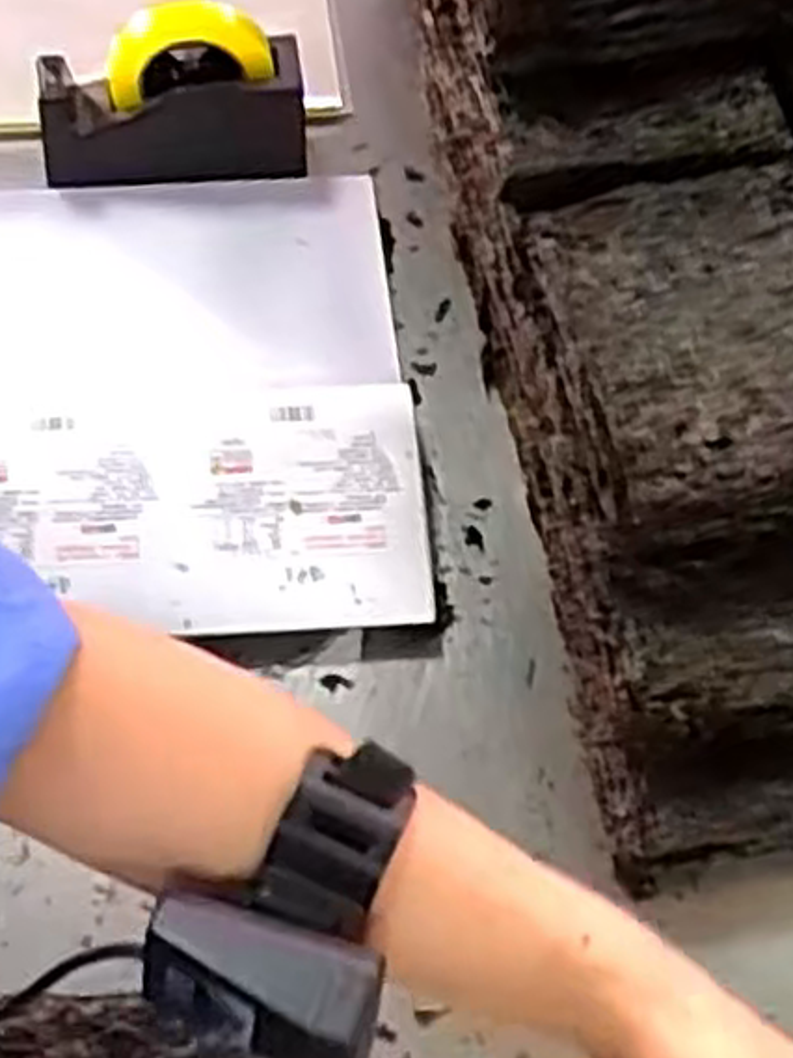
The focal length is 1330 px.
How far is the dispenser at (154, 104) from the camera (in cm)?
98.7
